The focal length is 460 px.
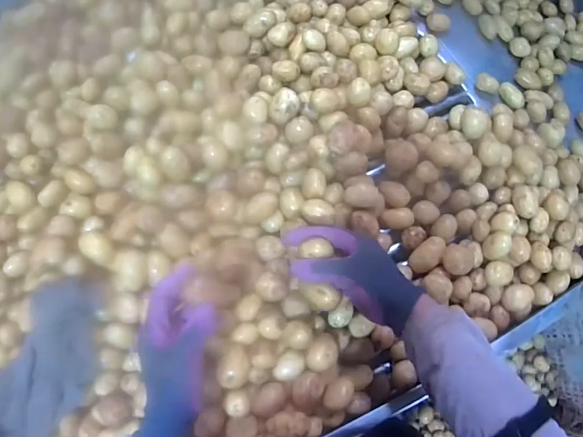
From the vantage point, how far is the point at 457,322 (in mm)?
419

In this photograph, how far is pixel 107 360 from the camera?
0.530m

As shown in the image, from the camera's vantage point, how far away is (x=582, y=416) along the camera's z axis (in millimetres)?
830

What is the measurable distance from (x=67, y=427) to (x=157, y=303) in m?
0.284

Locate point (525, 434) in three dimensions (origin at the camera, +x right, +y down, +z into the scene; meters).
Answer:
(0.216, 0.185, 0.334)

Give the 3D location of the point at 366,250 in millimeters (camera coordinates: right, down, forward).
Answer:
(79, 33, 476)

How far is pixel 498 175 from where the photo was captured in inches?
24.97

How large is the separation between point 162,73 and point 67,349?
413 mm

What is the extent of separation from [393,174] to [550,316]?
0.306 m

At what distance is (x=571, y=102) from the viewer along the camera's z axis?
724mm

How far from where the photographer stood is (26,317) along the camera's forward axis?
20.79 inches

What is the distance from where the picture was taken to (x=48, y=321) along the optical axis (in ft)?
1.725

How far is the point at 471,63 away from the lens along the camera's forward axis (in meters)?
0.724

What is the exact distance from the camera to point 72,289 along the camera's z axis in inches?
21.57

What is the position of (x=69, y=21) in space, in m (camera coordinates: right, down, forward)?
(-0.337, -0.319, 0.606)
